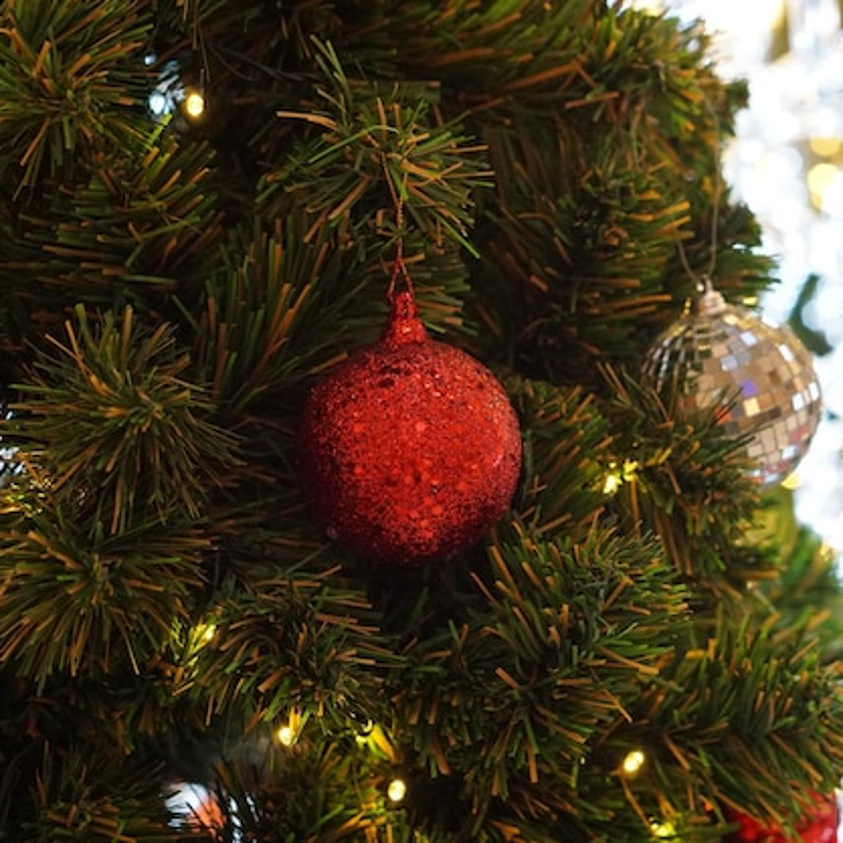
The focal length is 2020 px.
Q1. To grasp the red glitter ornament seen at x=409, y=445, what opening width is needed in centimeters?
A1. 7.5

Q2. Which is closer to where the photo was taken from, the silver disco ball ornament seen at x=744, y=381 or the red glitter ornament seen at x=409, y=445?
A2. red glitter ornament

Q3. What is the true length of the silver disco ball ornament seen at x=744, y=381, not its size in pixels in centimeters?
A3. 7.3

